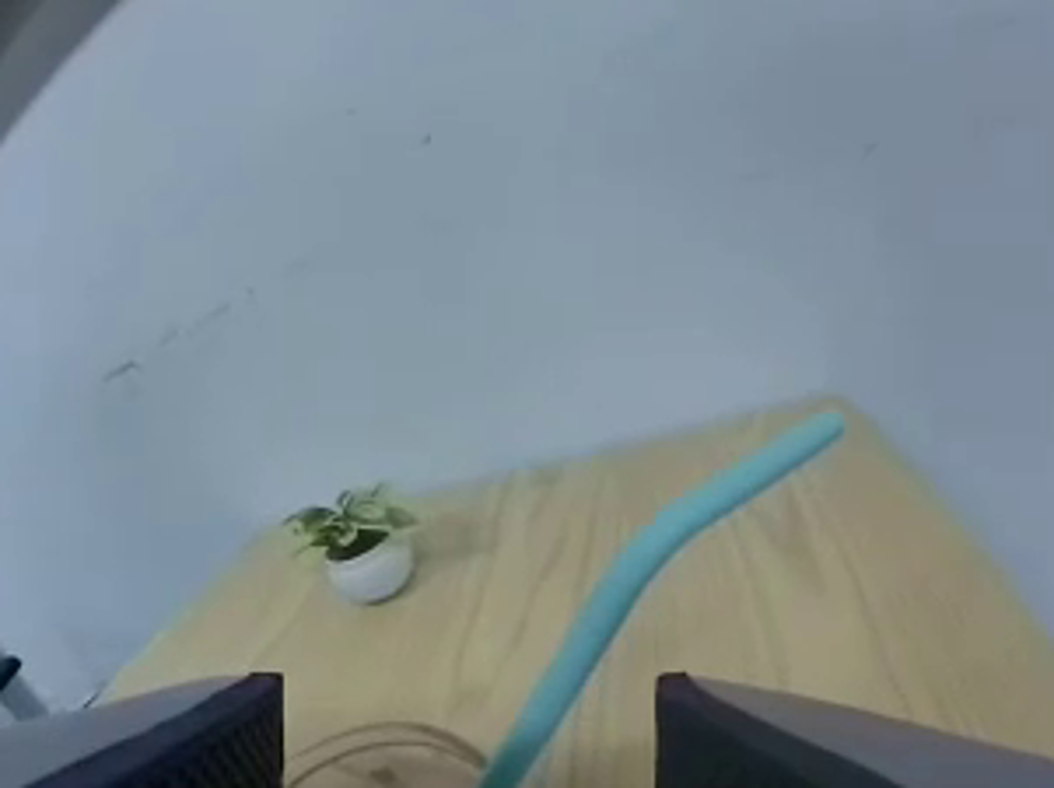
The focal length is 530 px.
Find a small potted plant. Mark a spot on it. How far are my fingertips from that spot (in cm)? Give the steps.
Where the fingertips would meet: at (453, 659), depth ≈ 10.7 cm
Small potted plant: at (358, 534), depth ≈ 35.1 cm
Forward = object depth - fingertip depth = 35.1 - 10.7 = 24.4 cm
Right of the fingertips ≈ -8.0 cm
Down from the fingertips ≈ 3.1 cm
Straight-line distance = √(forward² + right² + down²) = √(24.4² + (-8.0)² + 3.1²) = 25.9 cm
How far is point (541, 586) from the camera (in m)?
0.321
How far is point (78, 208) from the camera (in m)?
0.494
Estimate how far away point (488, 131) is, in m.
0.380
